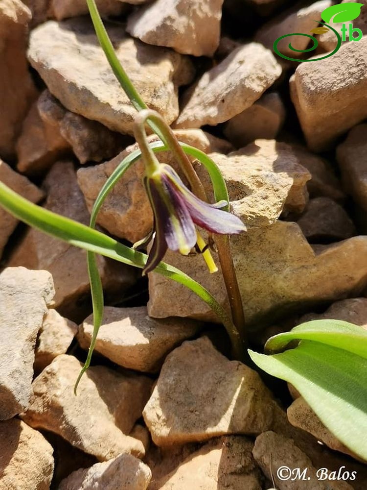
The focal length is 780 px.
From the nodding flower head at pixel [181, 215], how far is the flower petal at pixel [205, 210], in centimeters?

~0.9 cm

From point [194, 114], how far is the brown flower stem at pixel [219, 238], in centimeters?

~7.7 cm

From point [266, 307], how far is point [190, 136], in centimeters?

~7.1 cm

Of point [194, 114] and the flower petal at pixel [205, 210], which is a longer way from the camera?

point [194, 114]

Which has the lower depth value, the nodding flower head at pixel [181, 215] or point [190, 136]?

The nodding flower head at pixel [181, 215] is closest.

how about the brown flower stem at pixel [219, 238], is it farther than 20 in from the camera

No.

